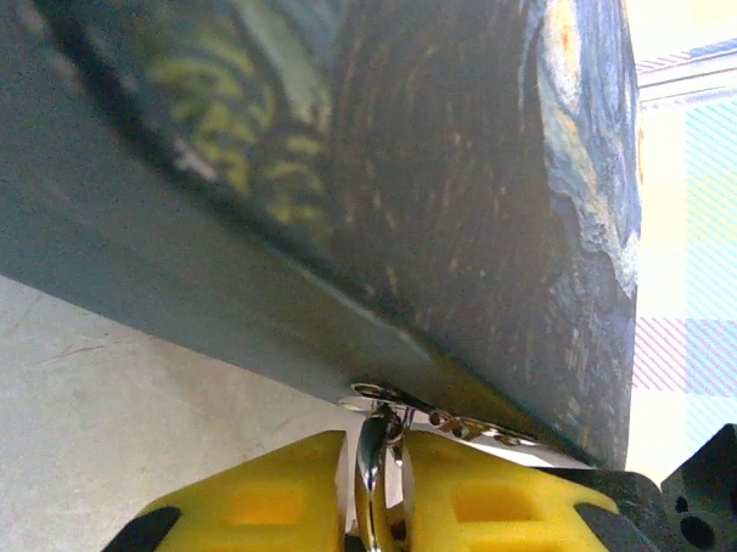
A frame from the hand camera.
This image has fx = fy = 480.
Which of the point at (145,502) and the point at (193,499) is the camera farther from?
Answer:
The point at (145,502)
As seen in the photo, which lies farther from the camera: the hasp at pixel (456,421) or the point at (590,499)?
Answer:
The hasp at pixel (456,421)
Which is at a greater distance from the camera, the point at (262,401) or the point at (56,519)?
Answer:
The point at (262,401)
Measure the straight-line distance from the hasp at pixel (456,421) to the point at (56,519). No need to be exact. Don't use digits.
Answer:
Seven centimetres
how far away is the point at (454,477) from the camera in this shot
No need to be exact. Don't use digits.
Answer:
Seven centimetres
the depth at the point at (415,423)? No need to be exact. Don't use digits.
Answer:
Nine centimetres
what is distance between the point at (262,401) and the point at (454,477)
No need to be exact. Don't use digits.
Answer:
Seven centimetres
